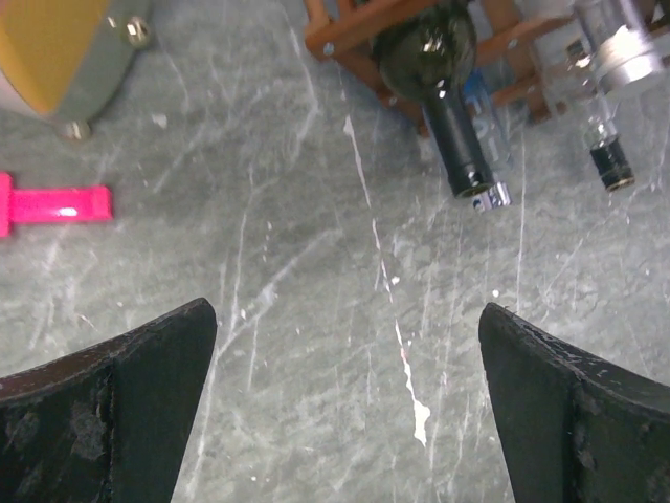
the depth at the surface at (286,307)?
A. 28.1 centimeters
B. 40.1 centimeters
B.
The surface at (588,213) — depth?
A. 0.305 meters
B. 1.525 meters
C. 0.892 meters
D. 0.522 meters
D.
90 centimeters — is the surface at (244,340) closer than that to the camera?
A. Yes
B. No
A.
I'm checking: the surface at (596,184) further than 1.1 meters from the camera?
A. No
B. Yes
A.
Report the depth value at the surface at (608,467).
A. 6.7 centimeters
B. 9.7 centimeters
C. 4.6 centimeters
A.
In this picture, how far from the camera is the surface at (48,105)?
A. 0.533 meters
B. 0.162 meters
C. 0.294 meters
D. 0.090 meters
C.
